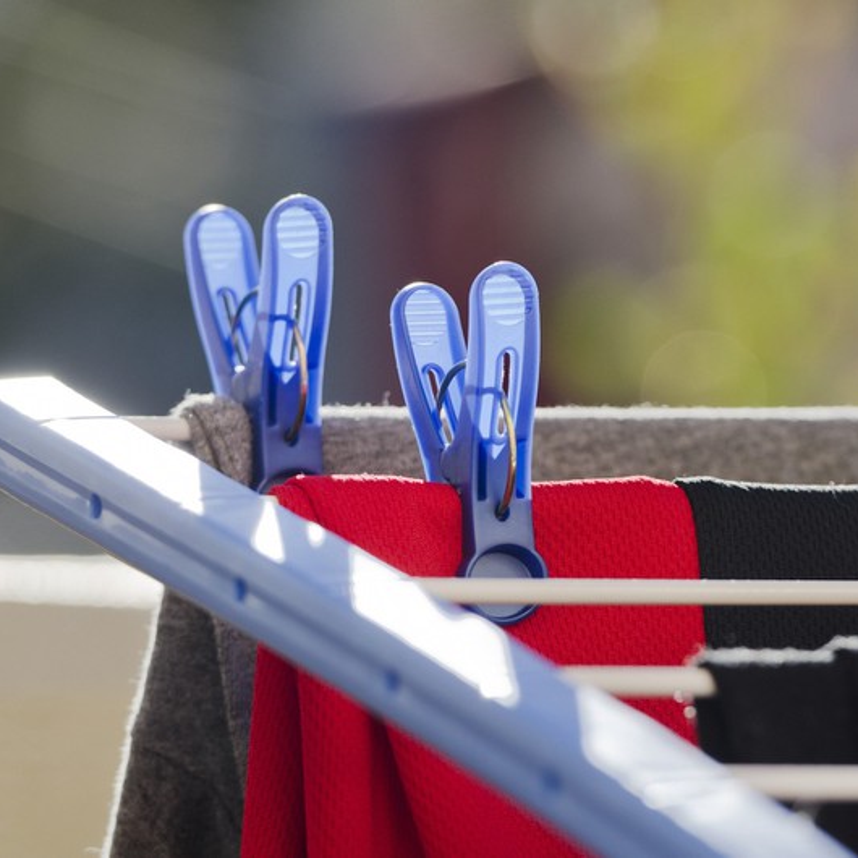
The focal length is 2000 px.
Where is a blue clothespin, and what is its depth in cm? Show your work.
Location: (479, 415)
Endpoints: (476, 279), (505, 622)
Size in the image = sqrt((505 - 476)**2 + (622 - 279)**2) = 344 px
Actual size ~ 7.4 cm
Distance from the camera = focal length * actual size / size in the image = 2000 * 7.4 / 344 = 43.0 cm
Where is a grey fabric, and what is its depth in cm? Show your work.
Location: (190, 700)
Endpoints: (174, 855), (225, 399)
Size in the image = sqrt((225 - 174)**2 + (855 - 399)**2) = 459 px
Actual size ~ 10.6 cm
Distance from the camera = focal length * actual size / size in the image = 2000 * 10.6 / 459 = 46.2 cm
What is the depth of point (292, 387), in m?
0.47
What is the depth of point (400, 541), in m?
0.42
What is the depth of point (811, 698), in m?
0.39
